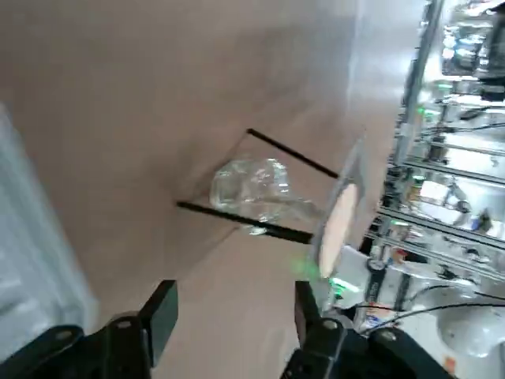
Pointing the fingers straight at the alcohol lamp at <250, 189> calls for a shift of zero centimetres to the right and four centimetres up.
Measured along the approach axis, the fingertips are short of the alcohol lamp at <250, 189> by fourteen centimetres.
